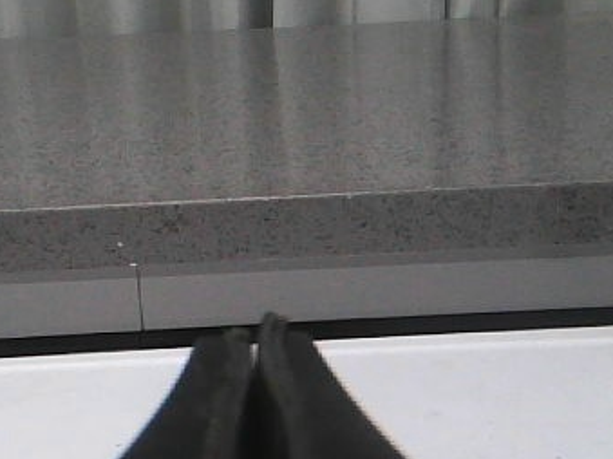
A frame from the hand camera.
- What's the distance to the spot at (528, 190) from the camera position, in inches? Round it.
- ~21 in
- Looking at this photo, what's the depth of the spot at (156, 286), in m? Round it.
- ~0.54 m
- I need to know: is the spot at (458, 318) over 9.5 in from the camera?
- yes
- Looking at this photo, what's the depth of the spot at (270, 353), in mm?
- ~115 mm
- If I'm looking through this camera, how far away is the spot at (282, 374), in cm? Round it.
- ~11 cm
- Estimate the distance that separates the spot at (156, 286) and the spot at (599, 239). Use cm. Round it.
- ~27 cm
